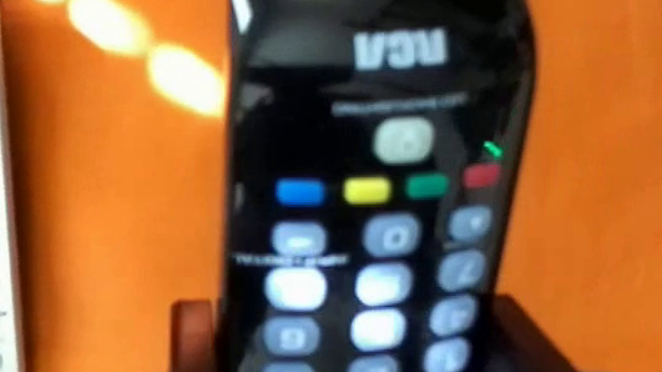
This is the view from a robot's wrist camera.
How far into the scene is the surface at (x=266, y=191), counting from the camera?
13.8 cm.
So how far away from us is the surface at (x=478, y=288) in this picture?
15.5 cm.
In the actual world, the surface at (x=409, y=266) is how far from the surface at (x=424, y=209)?
1.0 cm.
